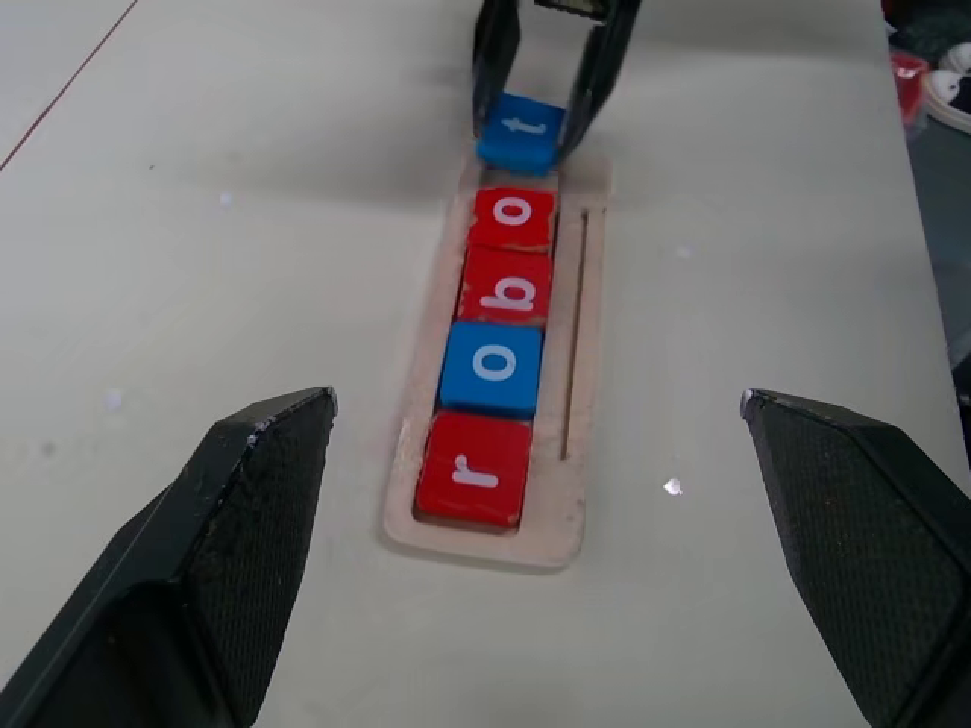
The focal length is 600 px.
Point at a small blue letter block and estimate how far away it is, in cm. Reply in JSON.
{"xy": [490, 375], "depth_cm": 19.5}
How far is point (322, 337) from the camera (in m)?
0.210
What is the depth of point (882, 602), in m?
0.067
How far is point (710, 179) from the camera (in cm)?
24.9
